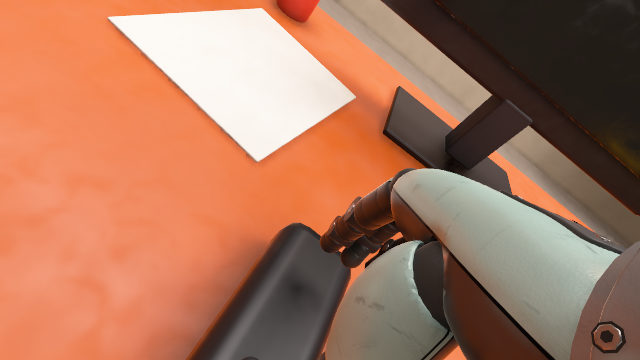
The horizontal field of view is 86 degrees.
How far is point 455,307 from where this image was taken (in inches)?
2.83

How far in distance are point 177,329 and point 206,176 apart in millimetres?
132

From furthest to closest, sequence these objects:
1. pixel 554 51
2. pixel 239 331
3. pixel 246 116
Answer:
1. pixel 554 51
2. pixel 246 116
3. pixel 239 331

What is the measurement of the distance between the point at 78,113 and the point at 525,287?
0.33m

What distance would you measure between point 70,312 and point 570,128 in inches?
25.38

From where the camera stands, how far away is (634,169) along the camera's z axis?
0.53m

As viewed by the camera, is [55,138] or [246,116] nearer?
[55,138]

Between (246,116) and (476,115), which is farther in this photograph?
(476,115)

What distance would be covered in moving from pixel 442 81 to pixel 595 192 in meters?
2.34

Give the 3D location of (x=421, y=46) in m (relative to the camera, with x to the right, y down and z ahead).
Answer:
(1.127, -1.483, 3.822)

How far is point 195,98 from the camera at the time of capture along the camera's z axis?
0.36 m

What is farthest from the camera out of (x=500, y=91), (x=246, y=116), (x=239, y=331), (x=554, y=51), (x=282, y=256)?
(x=500, y=91)

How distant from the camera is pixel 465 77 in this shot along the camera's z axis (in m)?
3.87

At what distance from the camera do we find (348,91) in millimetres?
566

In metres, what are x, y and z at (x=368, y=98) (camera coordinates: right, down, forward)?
(0.085, -0.143, 0.602)

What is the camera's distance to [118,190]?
257 mm

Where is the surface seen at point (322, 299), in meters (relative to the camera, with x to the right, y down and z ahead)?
(0.002, 0.082, 0.236)

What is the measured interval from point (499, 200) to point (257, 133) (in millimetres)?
316

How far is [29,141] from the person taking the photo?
0.797ft

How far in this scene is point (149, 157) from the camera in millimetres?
289

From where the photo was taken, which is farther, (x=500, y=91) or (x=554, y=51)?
(x=500, y=91)

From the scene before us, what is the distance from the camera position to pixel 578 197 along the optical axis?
4282 mm

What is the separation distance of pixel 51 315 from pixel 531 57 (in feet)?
1.93
